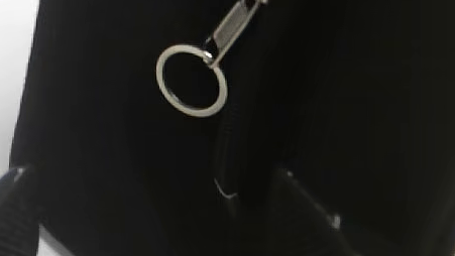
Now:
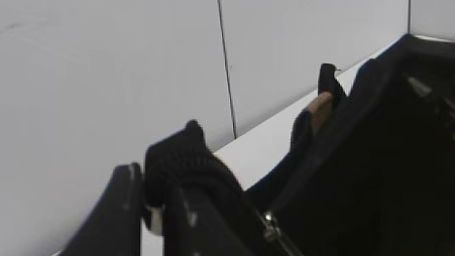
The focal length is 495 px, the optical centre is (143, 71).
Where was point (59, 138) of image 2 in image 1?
out of view
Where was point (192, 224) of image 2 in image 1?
on the gripper
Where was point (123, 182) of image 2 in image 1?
on the gripper
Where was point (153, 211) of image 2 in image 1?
on the gripper
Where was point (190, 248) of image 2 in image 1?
on the gripper
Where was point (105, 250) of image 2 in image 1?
on the gripper
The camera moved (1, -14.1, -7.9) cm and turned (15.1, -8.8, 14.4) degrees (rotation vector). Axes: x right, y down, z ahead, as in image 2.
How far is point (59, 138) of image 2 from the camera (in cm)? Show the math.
Same point in image 1: out of view, so can't triangulate
Depth ≈ 49.8 cm
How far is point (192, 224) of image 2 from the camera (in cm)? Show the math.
Same point in image 1: it moves with the camera, so can't triangulate
Depth ≈ 8.8 cm
